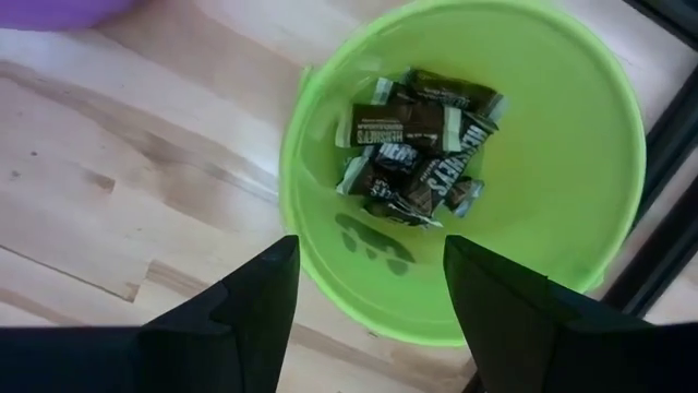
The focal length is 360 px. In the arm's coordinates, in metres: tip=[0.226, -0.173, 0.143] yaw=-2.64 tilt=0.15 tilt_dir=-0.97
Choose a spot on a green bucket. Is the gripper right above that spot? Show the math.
Green bucket: at (611, 131)
Where the gripper would land: (366, 180)
Error right in the image: about 0.100 m
Error up in the image: about 0.035 m
Image right, in the arm's axes = (cos(yaw), sin(yaw)) = (cos(-2.64), sin(-2.64)) = (-0.877, -0.481)
Image up, in the arm's axes = (-sin(yaw), cos(yaw)) = (0.481, -0.877)
Move = error right * image right + error up * image up = 0.100 * (-0.877, -0.481) + 0.035 * (0.481, -0.877) = (-0.071, -0.079) m
Target = tip + move = (0.226, -0.173) + (-0.071, -0.079) = (0.155, -0.252) m
Length of the move = sqrt((-0.071)^2 + (-0.079)^2) = 0.106 m
Lined up (within 0.02 m)? 0.106 >= 0.02, so no
